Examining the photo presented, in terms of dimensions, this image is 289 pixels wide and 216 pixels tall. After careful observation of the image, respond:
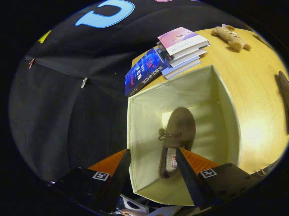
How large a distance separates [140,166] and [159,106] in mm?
192

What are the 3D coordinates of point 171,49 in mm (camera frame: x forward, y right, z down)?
(288, 92, -247)

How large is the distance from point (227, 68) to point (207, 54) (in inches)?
4.64

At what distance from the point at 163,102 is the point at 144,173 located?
22.1cm

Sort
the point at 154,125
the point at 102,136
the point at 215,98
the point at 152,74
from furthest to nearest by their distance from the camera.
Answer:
the point at 102,136, the point at 152,74, the point at 154,125, the point at 215,98

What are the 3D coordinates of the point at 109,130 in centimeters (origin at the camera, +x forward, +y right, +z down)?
(76.2, -29.6, 21.4)

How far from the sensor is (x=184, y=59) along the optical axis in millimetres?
297

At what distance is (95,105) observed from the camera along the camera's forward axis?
760mm

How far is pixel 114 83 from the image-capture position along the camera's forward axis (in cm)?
90.3

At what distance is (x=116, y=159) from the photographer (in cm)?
10.9

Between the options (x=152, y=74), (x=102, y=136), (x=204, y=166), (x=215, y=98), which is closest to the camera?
(x=204, y=166)

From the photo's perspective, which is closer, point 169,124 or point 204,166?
point 204,166

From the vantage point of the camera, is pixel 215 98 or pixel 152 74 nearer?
pixel 215 98

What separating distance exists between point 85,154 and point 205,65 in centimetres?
95.2

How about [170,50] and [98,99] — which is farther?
[98,99]

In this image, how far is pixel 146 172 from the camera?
0.202 metres

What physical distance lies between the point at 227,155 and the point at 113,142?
0.781 meters

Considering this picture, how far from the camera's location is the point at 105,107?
0.804 meters

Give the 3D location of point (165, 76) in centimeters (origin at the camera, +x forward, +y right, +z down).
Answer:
(36.5, 8.0, -14.4)

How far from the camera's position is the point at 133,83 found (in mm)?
468

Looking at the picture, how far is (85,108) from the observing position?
70.6cm

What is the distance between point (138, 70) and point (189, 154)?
463 millimetres

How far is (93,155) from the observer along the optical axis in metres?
0.609
